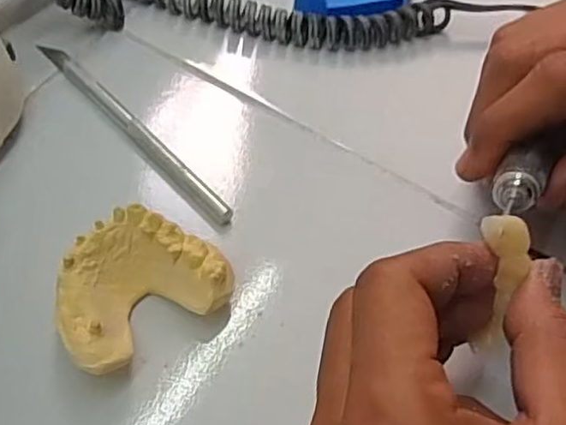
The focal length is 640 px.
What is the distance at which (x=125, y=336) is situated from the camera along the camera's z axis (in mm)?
233

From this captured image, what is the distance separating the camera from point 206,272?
0.238 metres

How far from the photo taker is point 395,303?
0.592 feet

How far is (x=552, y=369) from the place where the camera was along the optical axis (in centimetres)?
18.6

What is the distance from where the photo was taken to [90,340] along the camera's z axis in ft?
0.726

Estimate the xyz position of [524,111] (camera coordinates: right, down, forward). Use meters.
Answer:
(0.083, -0.033, 0.241)

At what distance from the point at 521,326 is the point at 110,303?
0.145m

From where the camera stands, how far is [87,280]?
23.7 cm

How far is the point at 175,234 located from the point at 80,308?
4.6cm

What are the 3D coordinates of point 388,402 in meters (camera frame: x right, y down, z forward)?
(0.027, 0.049, 0.160)

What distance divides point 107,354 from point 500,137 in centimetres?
16.3

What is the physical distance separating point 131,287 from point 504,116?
0.153 metres

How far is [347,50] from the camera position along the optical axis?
35.3cm

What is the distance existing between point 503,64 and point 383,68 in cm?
9.9

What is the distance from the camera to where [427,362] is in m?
0.168

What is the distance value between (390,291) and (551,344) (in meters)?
0.052

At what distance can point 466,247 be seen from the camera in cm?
20.9

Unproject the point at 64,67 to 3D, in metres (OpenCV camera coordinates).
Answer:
(-0.107, -0.069, 0.316)
